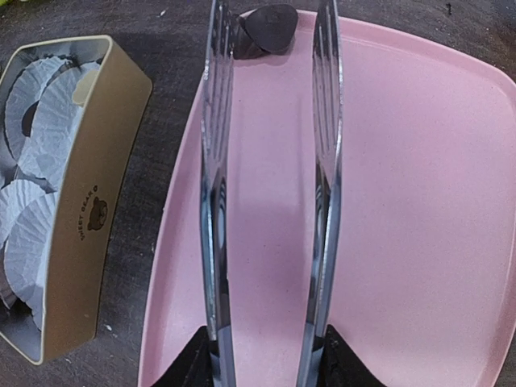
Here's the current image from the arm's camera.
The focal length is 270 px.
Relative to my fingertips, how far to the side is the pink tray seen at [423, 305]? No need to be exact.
3 inches right.
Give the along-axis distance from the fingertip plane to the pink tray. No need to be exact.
1 inch.
